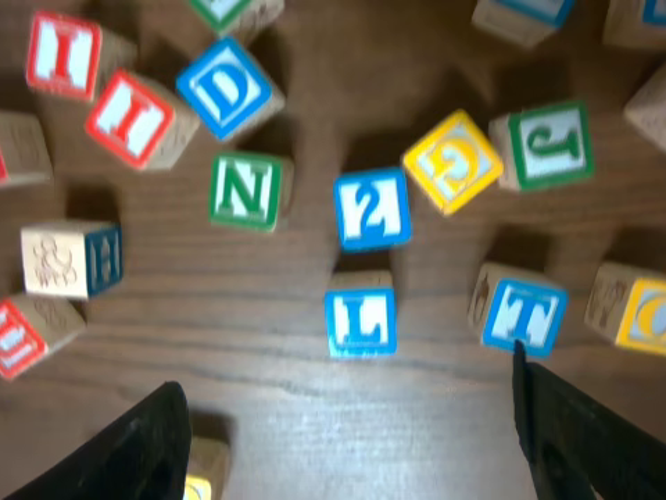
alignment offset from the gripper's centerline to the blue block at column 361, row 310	Right by 9mm, down by 34mm
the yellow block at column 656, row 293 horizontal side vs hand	Right
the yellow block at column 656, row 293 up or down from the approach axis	Down
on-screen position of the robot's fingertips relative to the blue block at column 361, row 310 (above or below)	Below
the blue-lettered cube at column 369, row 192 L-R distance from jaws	Right by 12mm
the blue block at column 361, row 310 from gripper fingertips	100mm
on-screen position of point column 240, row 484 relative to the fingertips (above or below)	Below
